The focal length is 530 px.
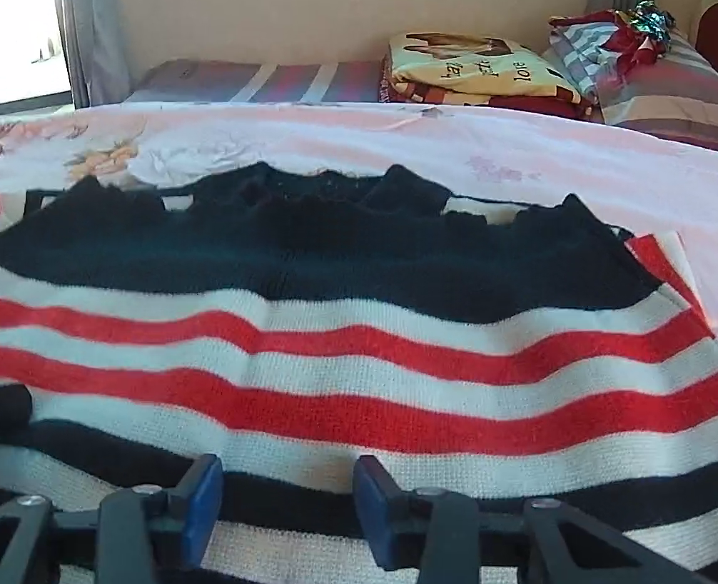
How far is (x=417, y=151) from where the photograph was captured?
39.7cm

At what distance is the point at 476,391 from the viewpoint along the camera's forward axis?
0.635 ft

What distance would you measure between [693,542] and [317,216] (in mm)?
243

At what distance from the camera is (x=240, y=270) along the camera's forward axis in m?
0.24

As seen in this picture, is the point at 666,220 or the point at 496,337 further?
the point at 666,220

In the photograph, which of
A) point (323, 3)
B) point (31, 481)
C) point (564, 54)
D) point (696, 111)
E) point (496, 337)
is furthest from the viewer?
point (323, 3)

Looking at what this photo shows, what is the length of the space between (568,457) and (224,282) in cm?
16.1

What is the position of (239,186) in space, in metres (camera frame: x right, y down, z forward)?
(-0.075, -0.068, 0.332)

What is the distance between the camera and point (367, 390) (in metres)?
0.18

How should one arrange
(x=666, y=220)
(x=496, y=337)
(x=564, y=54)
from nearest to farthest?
(x=496, y=337) < (x=666, y=220) < (x=564, y=54)

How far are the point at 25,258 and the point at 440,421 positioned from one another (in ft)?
0.79

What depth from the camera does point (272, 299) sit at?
0.22 metres

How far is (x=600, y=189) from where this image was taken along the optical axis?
0.37 meters

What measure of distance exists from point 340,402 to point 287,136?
296 mm

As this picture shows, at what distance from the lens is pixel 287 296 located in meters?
0.23

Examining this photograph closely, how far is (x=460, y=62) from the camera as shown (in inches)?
51.84

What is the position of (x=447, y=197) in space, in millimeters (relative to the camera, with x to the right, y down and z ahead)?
(56, -59, 325)

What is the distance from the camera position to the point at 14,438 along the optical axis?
15.2cm

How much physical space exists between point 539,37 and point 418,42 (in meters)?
0.48

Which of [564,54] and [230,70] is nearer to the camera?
[564,54]

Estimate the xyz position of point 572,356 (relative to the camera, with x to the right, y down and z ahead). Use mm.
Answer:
(84, 23, 197)

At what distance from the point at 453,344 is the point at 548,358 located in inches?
1.54

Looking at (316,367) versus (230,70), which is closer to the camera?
(316,367)
